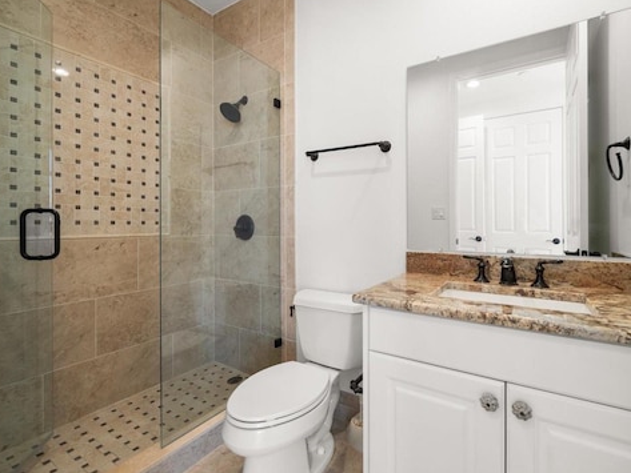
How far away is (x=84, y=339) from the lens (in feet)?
5.92

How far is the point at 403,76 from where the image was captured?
1.48m

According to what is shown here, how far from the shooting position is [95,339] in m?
1.84

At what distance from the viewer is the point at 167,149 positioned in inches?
61.4

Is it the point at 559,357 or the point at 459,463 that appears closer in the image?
the point at 559,357

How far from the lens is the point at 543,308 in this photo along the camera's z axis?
0.91 metres

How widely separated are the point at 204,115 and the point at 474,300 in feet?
5.19

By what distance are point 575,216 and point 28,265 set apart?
2363 millimetres

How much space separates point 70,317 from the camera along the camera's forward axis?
1.76m

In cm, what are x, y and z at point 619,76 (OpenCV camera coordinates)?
(112, -59, 102)

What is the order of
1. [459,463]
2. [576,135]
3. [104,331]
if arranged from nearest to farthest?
1. [459,463]
2. [576,135]
3. [104,331]

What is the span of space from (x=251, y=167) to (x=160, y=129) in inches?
20.7

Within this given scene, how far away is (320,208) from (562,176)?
115 cm

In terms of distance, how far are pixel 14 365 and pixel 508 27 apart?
258 cm

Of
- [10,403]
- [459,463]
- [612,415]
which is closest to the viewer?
[612,415]

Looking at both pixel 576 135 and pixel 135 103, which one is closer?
pixel 576 135

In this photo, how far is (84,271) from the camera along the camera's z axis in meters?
1.80

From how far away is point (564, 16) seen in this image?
110cm

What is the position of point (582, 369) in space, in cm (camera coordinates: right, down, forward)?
(65, 32, 70)

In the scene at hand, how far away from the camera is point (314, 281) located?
1827 millimetres

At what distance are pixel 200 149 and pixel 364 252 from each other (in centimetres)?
105

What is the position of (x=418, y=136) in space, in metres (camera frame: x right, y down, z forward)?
(0.51, -0.49, 1.45)

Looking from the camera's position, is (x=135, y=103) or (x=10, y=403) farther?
(x=135, y=103)
